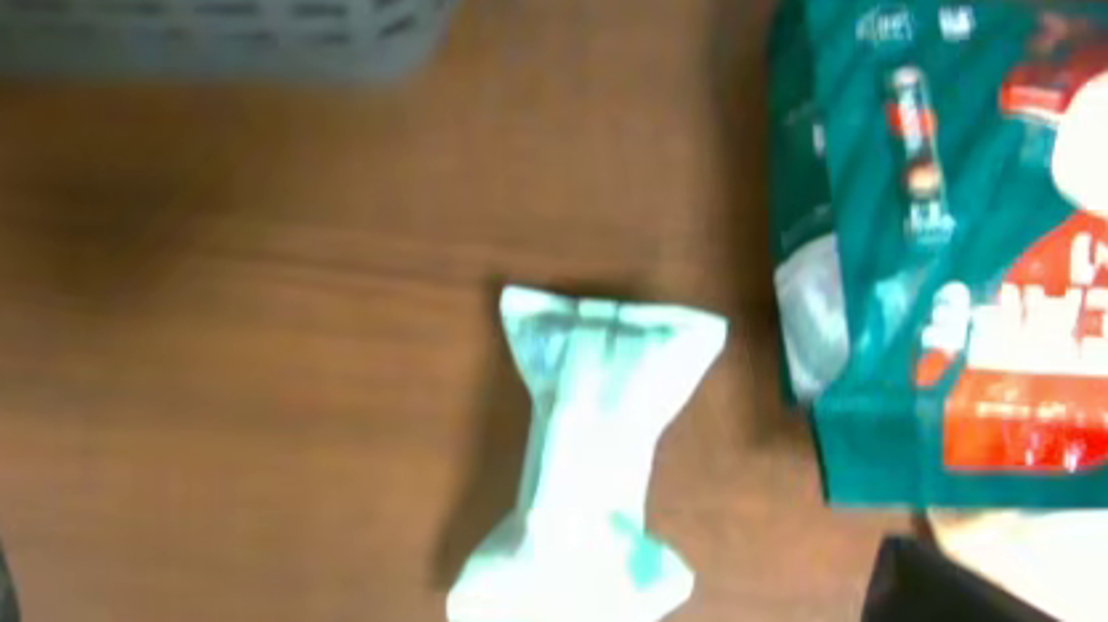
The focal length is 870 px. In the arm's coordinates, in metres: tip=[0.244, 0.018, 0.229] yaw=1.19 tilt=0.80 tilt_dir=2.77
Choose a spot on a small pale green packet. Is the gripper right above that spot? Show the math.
Small pale green packet: pixel (588, 463)
Where the gripper would land: (450, 590)
Gap right in the picture ≈ 0.048 m
Gap up in the picture ≈ 0.042 m
Picture right, in the arm's axes = (cos(yaw), sin(yaw)) = (cos(1.19), sin(1.19)) = (0.372, 0.928)
Picture up, in the arm's axes = (-sin(yaw), cos(yaw)) = (-0.928, 0.372)
Move = gap right * picture right + gap up * picture up = 0.048 * (0.372, 0.928) + 0.042 * (-0.928, 0.372) = (-0.021, 0.060) m
Target = tip + move = (0.244, 0.018) + (-0.021, 0.060) = (0.223, 0.078) m
Length of the move = sqrt((-0.021)^2 + 0.060^2) = 0.064 m
Lined up (within 0.02 m)? 0.064 >= 0.02, so no
